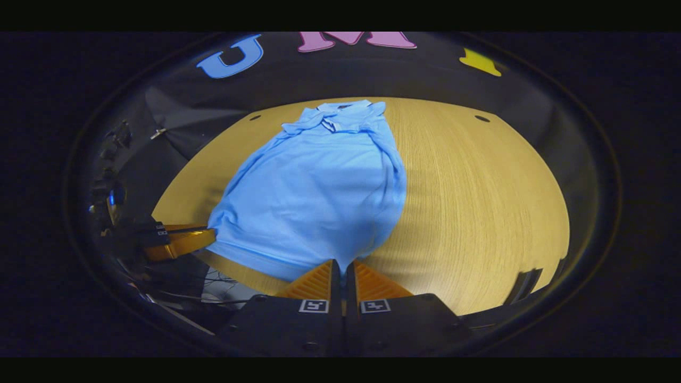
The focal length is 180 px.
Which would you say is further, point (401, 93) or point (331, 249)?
point (401, 93)

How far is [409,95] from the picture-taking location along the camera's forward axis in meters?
0.520

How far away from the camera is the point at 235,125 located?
24.60 inches

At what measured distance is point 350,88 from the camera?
1.795 feet

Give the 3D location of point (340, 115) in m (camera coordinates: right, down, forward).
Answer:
(-0.004, -0.252, 0.423)

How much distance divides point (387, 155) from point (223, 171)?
0.399 meters

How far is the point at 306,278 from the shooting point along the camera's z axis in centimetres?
10.5

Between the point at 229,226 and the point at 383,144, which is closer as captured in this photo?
the point at 229,226

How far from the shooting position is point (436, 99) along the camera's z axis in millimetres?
496

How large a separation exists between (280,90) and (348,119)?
0.449m

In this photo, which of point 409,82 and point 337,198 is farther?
point 409,82

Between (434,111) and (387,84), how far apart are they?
0.794 feet

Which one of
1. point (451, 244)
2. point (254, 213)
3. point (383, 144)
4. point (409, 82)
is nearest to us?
point (451, 244)

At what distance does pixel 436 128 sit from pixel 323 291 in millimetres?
421

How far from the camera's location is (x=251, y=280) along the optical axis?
0.528 feet

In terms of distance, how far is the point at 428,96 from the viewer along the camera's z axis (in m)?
0.493

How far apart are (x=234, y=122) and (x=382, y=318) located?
0.970m

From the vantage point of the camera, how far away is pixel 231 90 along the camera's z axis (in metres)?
0.487

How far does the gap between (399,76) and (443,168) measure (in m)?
0.476

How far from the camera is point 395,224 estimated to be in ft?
0.638

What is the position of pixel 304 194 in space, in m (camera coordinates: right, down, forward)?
(-0.055, -0.002, 0.247)

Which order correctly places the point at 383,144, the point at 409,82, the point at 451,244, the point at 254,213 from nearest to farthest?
the point at 451,244 → the point at 254,213 → the point at 383,144 → the point at 409,82

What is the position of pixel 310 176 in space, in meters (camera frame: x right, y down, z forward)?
(-0.051, -0.036, 0.279)
